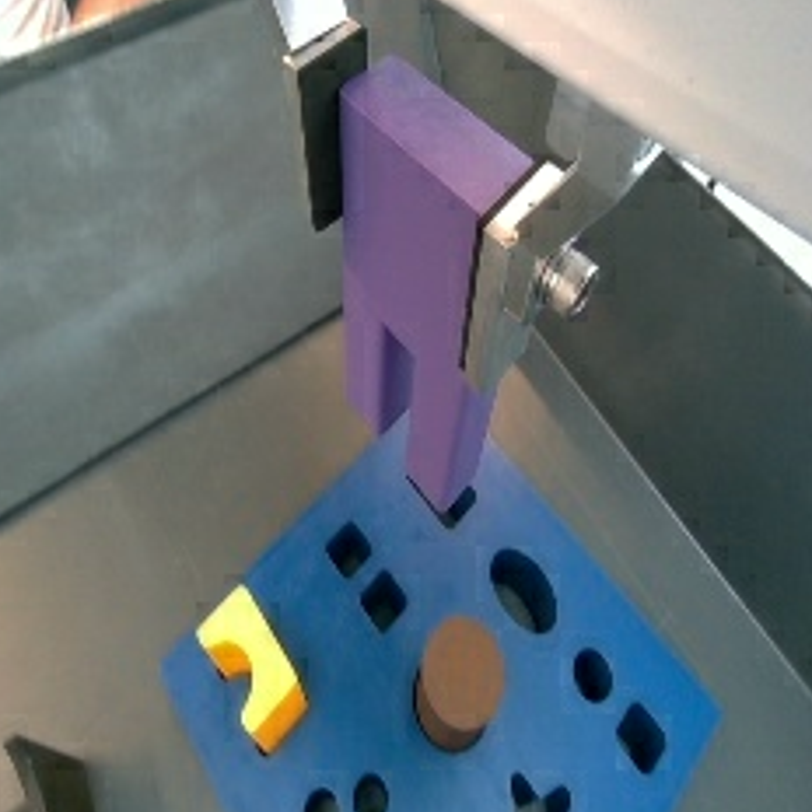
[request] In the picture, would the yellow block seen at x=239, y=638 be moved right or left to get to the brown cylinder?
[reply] right
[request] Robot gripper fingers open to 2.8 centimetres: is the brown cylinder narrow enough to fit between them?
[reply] No.
